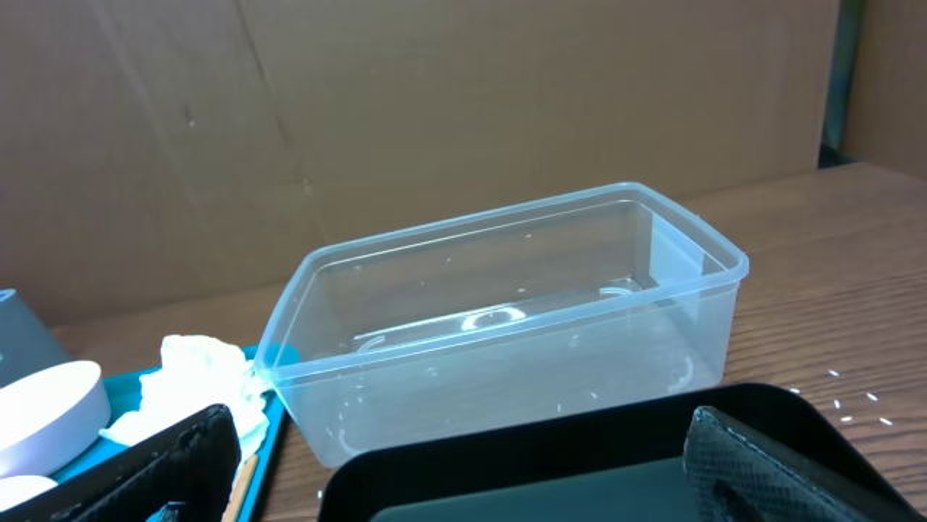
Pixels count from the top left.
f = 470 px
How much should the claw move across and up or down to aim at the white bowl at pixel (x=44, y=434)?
left: 12.3 in and down: 7.6 in

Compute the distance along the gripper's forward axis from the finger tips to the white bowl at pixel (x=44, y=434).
~7.4 in

